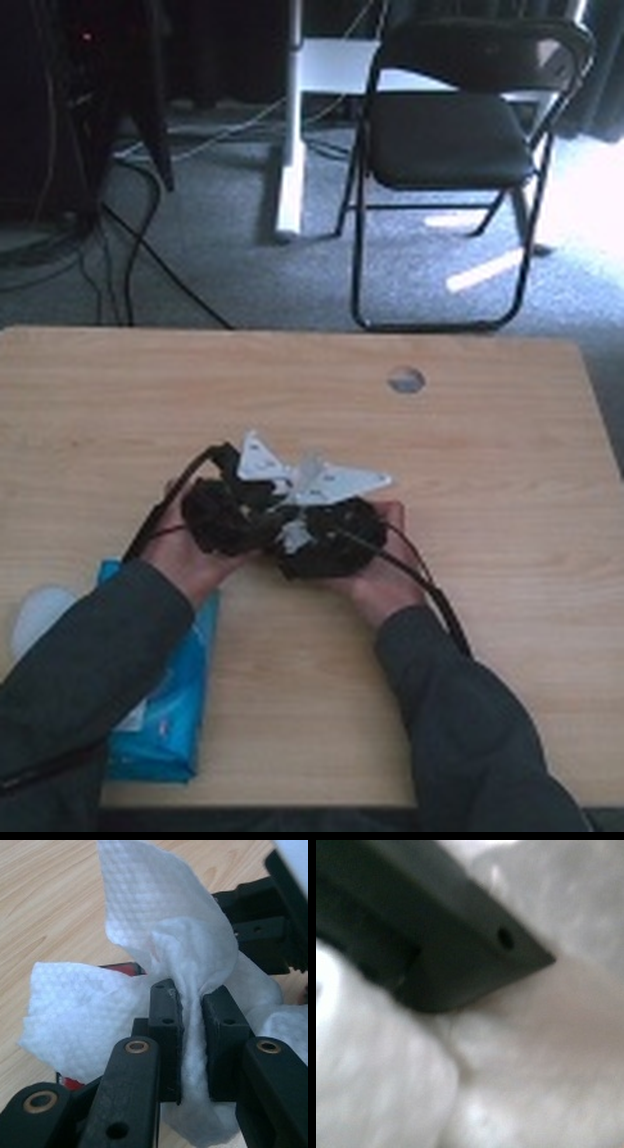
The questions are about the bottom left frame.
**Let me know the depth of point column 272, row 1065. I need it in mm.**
Around 63 mm.

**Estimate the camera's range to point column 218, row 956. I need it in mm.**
Around 99 mm.

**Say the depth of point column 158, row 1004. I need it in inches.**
Around 3.5 in.

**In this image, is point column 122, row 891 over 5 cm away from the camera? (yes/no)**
Yes.

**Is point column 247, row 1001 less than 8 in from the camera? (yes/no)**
Yes.

